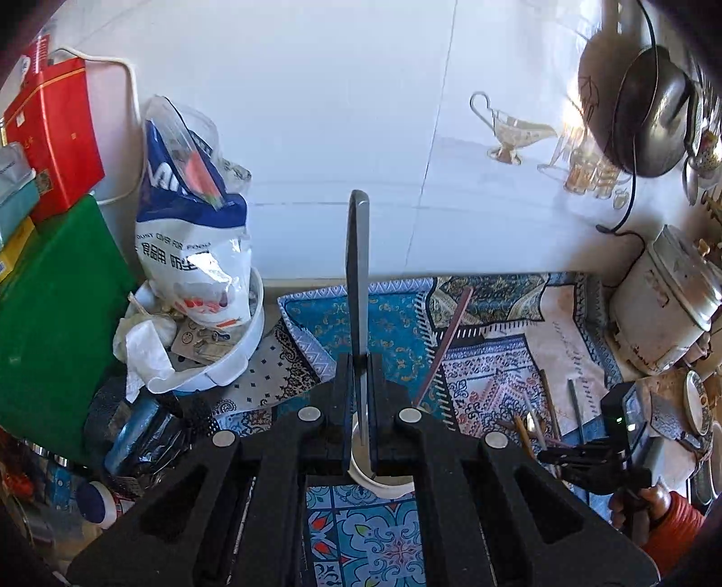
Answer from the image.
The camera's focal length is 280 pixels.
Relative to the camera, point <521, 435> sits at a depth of 29.6 cm.
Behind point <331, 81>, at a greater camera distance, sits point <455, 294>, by 21.9 cm.
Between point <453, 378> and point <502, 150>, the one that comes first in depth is point <502, 150>.
